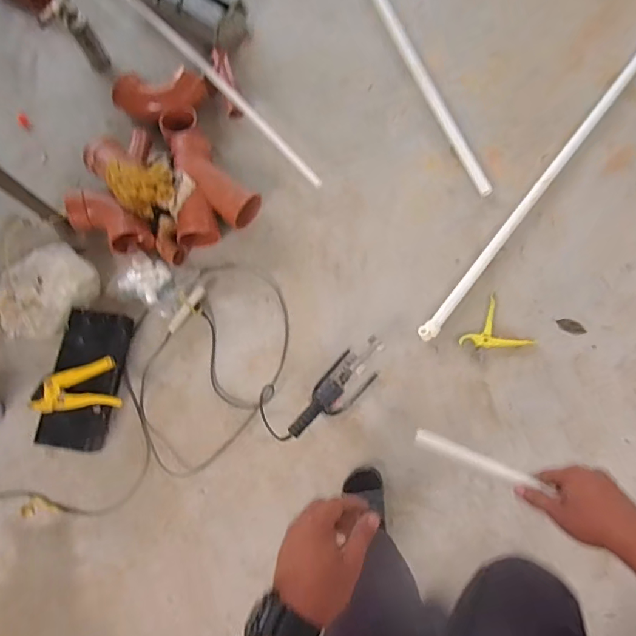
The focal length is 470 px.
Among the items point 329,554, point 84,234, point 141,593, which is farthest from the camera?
point 84,234

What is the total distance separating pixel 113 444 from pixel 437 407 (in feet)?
2.82

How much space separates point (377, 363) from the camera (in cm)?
126.3

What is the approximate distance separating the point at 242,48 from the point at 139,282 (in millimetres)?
861

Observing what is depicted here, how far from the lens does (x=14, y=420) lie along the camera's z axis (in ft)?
4.08

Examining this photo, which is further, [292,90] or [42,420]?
[292,90]

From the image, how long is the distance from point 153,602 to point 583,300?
54.09 inches

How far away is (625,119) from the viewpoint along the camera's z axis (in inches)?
59.32

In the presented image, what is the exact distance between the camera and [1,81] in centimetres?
146.5

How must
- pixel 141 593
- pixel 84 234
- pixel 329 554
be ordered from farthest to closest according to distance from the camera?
pixel 84 234, pixel 141 593, pixel 329 554

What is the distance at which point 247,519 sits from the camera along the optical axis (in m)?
1.20

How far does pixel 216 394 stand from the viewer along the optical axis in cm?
125.8

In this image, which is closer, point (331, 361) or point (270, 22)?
point (331, 361)

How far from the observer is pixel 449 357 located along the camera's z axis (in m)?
1.26

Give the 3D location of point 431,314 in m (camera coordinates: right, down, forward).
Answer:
(0.315, -0.011, 1.300)

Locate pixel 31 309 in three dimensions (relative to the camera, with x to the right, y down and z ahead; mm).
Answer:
(-762, -23, 1245)

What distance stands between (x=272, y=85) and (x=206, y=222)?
538 millimetres

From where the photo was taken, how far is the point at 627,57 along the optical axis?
1519 mm

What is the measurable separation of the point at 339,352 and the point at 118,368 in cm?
59.4

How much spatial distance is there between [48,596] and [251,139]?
1389 millimetres

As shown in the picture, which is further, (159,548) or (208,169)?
(208,169)

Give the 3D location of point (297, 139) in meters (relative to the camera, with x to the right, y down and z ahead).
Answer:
(-0.062, -0.547, 1.434)

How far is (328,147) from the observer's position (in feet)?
4.70
